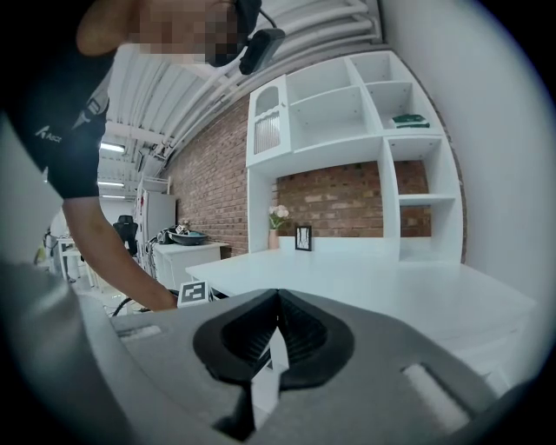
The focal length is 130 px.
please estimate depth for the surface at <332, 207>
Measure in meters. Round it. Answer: 0.81 m
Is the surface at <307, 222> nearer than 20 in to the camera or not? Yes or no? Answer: No
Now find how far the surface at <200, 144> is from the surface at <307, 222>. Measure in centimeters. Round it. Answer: 213 cm
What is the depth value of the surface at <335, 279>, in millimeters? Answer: 352 mm
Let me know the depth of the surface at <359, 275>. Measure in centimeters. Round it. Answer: 36 cm
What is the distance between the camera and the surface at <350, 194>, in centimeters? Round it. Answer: 75 cm
